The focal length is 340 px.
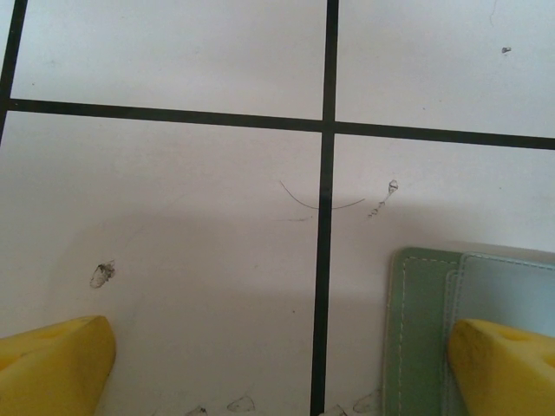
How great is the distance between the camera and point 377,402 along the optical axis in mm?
94

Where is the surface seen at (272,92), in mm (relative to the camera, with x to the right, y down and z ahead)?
(-1, -37, 107)

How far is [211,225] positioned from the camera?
0.100m

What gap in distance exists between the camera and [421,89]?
4.30 inches

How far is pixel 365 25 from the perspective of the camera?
11.2 cm

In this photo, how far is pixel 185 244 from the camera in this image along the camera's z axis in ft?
0.325

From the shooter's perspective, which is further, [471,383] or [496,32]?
[496,32]

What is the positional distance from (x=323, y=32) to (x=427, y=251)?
0.077m

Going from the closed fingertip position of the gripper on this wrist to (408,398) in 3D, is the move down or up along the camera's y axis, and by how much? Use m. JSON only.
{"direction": "down", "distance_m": 0.018}

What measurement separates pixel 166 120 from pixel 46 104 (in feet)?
0.122

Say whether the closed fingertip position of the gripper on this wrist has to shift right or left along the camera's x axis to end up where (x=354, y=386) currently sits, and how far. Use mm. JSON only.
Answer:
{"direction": "right", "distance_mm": 20}

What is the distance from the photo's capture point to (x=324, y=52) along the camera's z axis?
11.0 centimetres

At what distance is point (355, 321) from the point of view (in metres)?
0.098

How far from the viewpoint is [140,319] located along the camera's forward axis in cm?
9.5

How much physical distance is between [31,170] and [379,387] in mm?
118

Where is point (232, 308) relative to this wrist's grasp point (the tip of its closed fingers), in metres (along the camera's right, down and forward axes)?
(-0.014, -0.006, 0.003)

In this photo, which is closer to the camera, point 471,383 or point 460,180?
point 471,383

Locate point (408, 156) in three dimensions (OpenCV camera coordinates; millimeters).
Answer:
(41, -17, 106)

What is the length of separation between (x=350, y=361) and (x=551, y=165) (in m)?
0.088

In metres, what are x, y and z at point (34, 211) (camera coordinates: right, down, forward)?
(-0.070, 0.000, 0.099)

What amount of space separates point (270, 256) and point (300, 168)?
0.092ft

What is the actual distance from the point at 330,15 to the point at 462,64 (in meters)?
0.046

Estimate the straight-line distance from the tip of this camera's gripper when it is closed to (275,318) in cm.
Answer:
0.5

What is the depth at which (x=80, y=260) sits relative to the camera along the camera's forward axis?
0.319 ft
